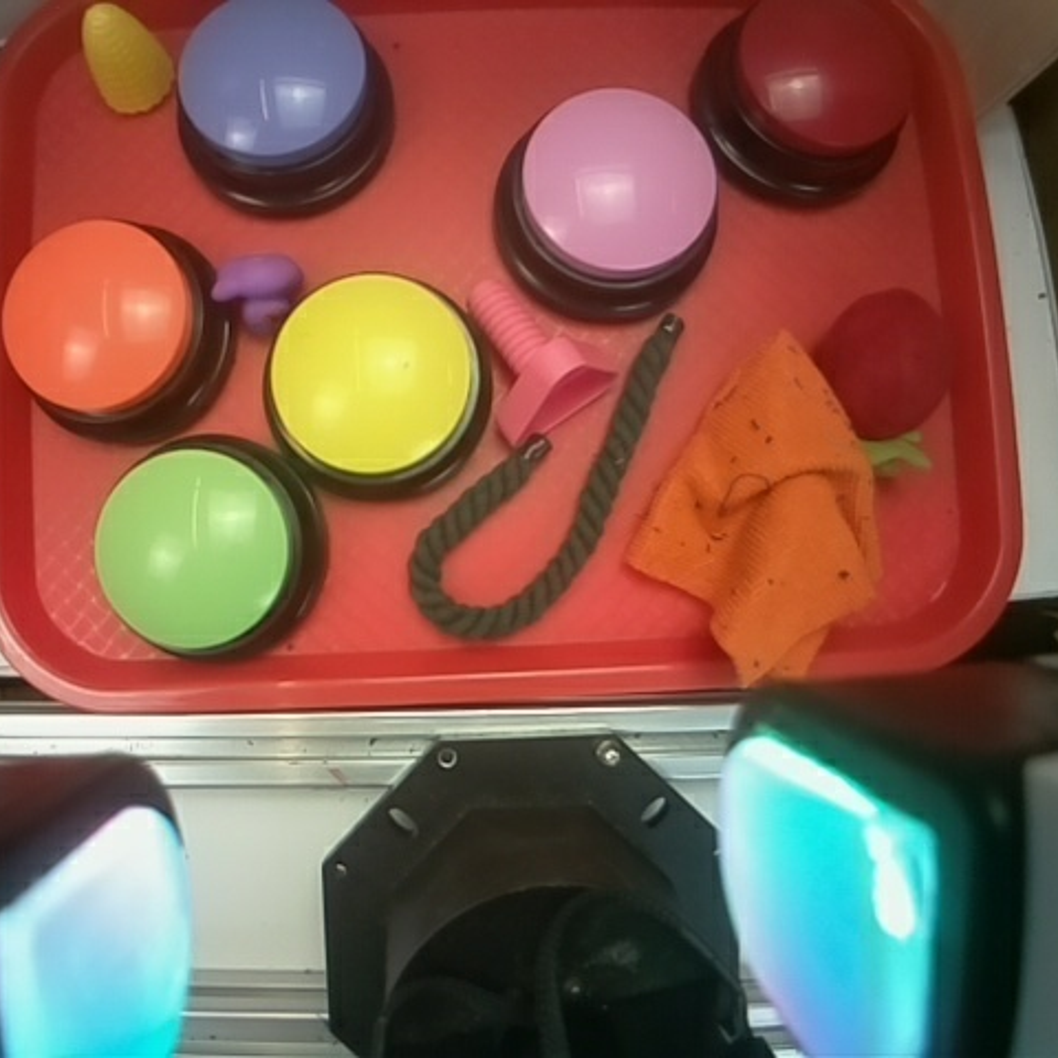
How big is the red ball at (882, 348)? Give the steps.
Real size ≈ 5.0 cm
Edges: (855, 301), (924, 419)
Size in the image = √((924 − 855)² + (419 − 301)²) = 137 px
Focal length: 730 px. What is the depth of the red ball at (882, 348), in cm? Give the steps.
Distance from the camera = focal length × real size ÷ size in the image = 730 × 5.0 ÷ 137 = 26.6 cm
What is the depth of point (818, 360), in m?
0.27
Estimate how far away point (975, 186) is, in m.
0.28
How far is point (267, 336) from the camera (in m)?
0.29
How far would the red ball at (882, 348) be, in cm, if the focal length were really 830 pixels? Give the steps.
Distance from the camera = focal length × real size ÷ size in the image = 830 × 5.0 ÷ 137 = 30.3 cm
